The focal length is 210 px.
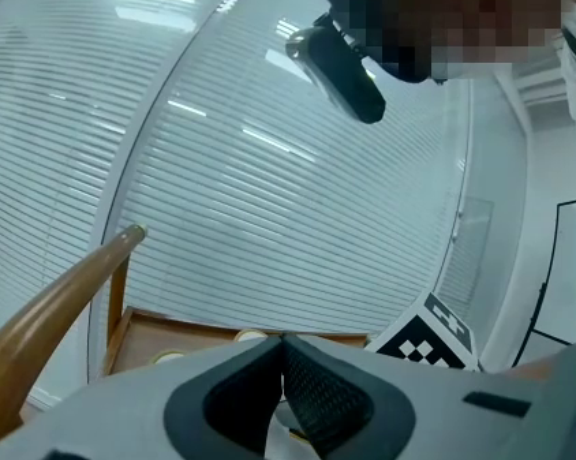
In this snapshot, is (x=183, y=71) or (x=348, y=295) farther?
(x=348, y=295)

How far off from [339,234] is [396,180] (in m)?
0.272

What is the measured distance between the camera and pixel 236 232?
496 millimetres

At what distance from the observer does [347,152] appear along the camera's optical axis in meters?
0.563

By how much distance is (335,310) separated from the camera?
614 millimetres

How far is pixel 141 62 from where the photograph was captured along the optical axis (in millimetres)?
357

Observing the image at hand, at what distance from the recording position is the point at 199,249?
47.2 cm

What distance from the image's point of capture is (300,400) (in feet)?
0.245

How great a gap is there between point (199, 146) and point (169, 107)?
0.124 metres

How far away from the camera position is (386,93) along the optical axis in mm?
590

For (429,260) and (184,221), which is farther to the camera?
(429,260)

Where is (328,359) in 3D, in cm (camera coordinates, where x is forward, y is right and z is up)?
(7.6, 1.7, -5.3)

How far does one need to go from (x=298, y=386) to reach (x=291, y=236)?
467 mm

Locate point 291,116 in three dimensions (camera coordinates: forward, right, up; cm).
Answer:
(50.2, 1.1, 29.6)

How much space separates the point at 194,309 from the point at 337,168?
0.539 metres

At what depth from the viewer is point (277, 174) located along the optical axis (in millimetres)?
510

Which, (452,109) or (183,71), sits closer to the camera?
(183,71)

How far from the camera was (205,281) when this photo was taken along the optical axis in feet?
1.594

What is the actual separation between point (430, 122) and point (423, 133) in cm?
7.5

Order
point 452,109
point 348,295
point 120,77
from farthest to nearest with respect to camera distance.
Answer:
point 452,109 → point 348,295 → point 120,77

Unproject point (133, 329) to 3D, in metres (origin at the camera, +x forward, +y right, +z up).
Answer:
(0.244, -0.229, -0.149)

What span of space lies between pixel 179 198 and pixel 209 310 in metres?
0.294

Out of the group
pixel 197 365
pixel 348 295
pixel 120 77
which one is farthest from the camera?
pixel 348 295
